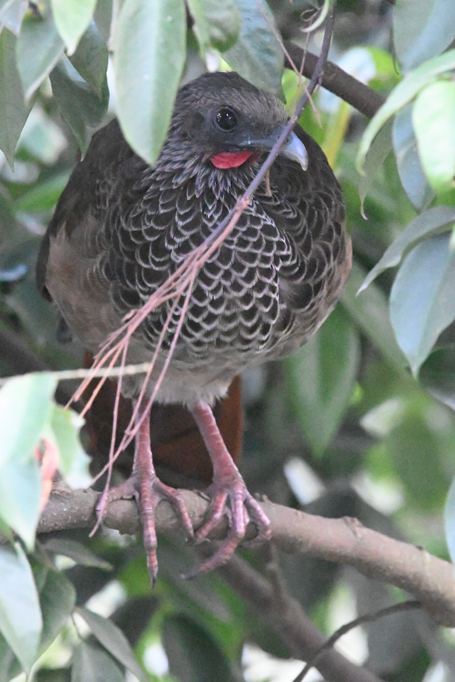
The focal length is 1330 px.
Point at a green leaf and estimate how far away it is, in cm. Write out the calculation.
Pixel: (323, 379)
Edge pixels: (312, 450), (338, 308)
Size in the image = sqrt((338 - 312)^2 + (450 - 308)^2) = 144 px
True size ≈ 8.3 cm
Depth = focal length * true size / size in the image = 1330 * 8.3 / 144 = 76.7 cm
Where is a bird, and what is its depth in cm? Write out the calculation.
Pixel: (229, 288)
Edge pixels: (156, 579), (217, 75)
Size in the image = sqrt((217 - 156)^2 + (579 - 75)^2) = 508 px
True size ≈ 27.3 cm
Depth = focal length * true size / size in the image = 1330 * 27.3 / 508 = 71.5 cm
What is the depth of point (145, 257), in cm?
69.5
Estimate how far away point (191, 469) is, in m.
0.85
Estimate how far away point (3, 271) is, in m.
0.84
